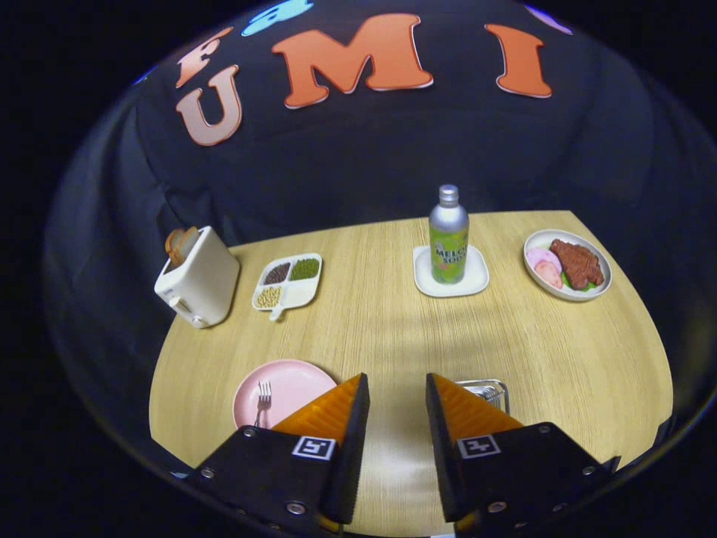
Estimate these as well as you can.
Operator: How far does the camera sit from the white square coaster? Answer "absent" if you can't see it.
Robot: I'd estimate 41.0 cm.
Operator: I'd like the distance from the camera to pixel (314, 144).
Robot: Somewhere near 55.2 cm.
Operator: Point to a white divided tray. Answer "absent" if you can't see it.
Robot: (289, 281)
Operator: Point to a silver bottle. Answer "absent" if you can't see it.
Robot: (449, 235)
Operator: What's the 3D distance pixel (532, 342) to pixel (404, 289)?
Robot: Just about 24.8 cm.
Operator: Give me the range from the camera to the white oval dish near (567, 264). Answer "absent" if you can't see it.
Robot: Depth: 33.4 cm.
